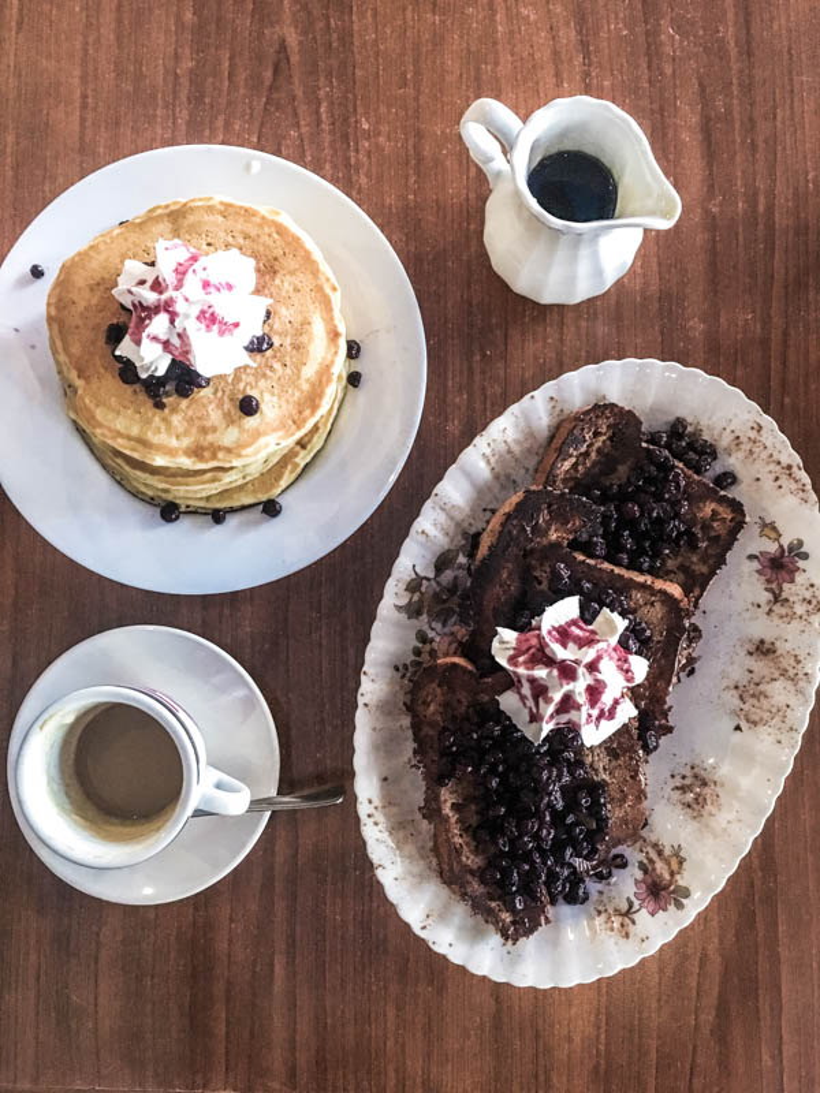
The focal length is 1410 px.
What's the distance to the pancake @ (216, 405) from the camera position? Use inches.
roughly 25.8 inches
is the white ceramic pitcher @ (545, 235) further away than 64 inches from cam
(yes/no)
no
Guess how far the slice of french toast @ (517, 799) is from the lens. Use inches.
roughly 26.8 inches
the depth at the white espresso cup @ (81, 813)? Use inches.
roughly 26.9 inches
What is the distance between the camera and the metal spoon @ (293, 801)? Use inches.
roughly 27.5 inches
How far away does point (286, 610) sit from the point where this was shot? Use inches.
roughly 28.8 inches
Along the viewing direction, how far away is point (709, 645)? Use inches.
roughly 28.4 inches
Quick sanity check: point (146, 441) more than 38 inches out from the camera? (yes/no)
no
